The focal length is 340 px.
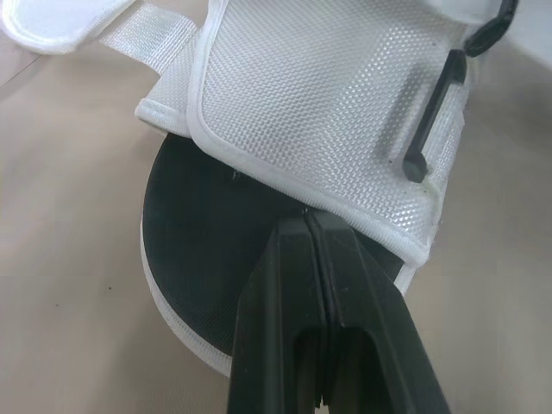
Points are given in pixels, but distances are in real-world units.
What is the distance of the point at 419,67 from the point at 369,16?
2.3cm

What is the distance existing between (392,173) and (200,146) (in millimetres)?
56

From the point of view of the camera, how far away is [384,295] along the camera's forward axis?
0.061 metres

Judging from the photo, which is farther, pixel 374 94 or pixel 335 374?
pixel 374 94

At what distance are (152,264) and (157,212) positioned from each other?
1.7 cm

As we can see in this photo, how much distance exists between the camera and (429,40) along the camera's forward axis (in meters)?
0.101

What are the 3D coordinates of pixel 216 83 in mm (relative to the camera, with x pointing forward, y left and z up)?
(103, 19, 38)

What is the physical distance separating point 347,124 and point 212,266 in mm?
56

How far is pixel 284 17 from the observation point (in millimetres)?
109

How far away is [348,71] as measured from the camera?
10.0cm

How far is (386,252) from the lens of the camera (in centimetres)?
9.3

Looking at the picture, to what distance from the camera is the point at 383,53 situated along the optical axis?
10.1cm

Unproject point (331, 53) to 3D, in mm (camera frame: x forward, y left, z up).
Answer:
(103, -16, 47)

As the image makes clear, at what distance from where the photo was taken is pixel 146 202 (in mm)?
109

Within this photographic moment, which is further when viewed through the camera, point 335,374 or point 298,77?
point 298,77

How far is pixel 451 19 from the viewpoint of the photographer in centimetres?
9.9

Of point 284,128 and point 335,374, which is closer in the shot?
point 335,374

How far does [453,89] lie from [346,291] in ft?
0.244

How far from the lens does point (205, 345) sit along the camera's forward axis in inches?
3.53

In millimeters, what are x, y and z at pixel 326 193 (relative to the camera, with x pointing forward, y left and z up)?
(92, -13, 4)

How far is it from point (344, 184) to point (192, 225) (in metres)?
0.047
